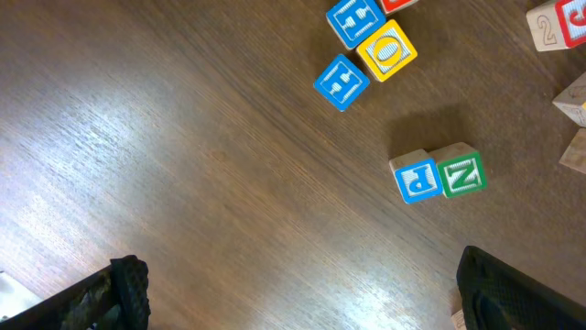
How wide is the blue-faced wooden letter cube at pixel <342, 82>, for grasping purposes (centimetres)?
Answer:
3.0 cm
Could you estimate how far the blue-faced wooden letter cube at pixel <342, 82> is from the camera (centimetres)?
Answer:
21.5 cm
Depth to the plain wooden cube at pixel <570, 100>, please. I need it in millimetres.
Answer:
205 mm
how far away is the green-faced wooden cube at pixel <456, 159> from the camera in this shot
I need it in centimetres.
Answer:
21.7 cm
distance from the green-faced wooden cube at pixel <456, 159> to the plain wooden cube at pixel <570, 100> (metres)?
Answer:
0.085 m
